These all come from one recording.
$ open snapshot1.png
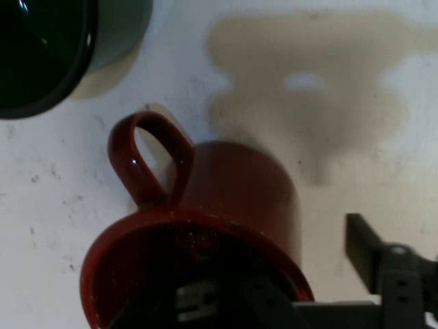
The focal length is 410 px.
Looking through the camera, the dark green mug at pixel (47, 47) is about 9.4 inches away.
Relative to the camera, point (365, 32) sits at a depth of 8.3 inches.
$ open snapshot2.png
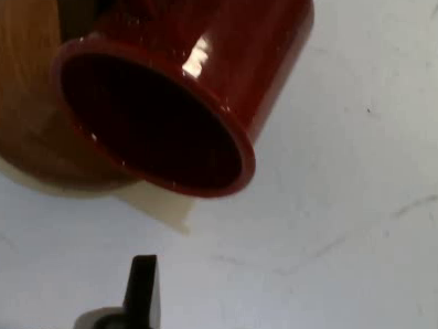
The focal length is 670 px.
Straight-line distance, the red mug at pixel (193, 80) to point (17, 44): 6.7 inches.
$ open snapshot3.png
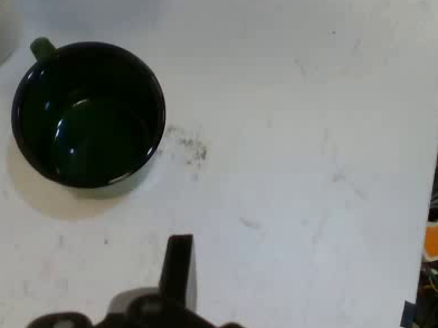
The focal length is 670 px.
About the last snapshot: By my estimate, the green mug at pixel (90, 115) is 19.2 inches from the camera.
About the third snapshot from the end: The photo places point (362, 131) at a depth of 9.0 inches.
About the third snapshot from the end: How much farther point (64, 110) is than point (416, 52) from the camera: 1.9 inches.
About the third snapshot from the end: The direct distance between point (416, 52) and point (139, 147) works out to 6.5 inches.
